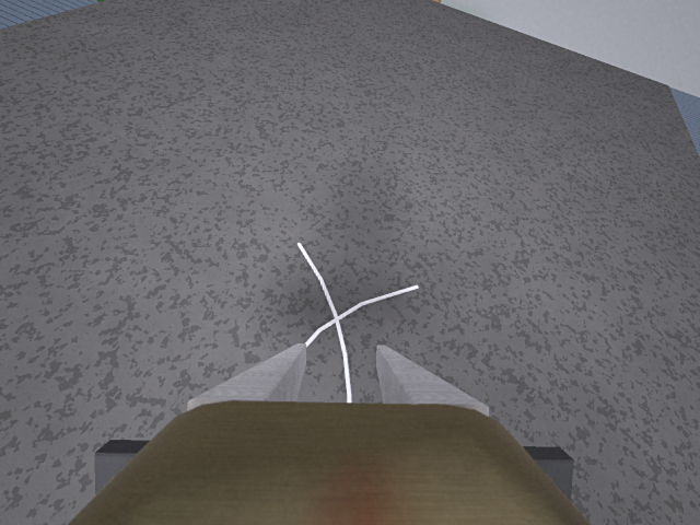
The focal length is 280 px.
**Find which of point (574, 92) and point (317, 92) lies farther from the camera.
A. point (317, 92) B. point (574, 92)**
B

**Find the real distance, not the image one, between point (357, 151) and point (574, 92).
A. 11.1 in B. 20.1 in**
B

**What's the range from the camera to point (302, 225)?
A. 5.6 in B. 11.0 in C. 21.8 in**
B

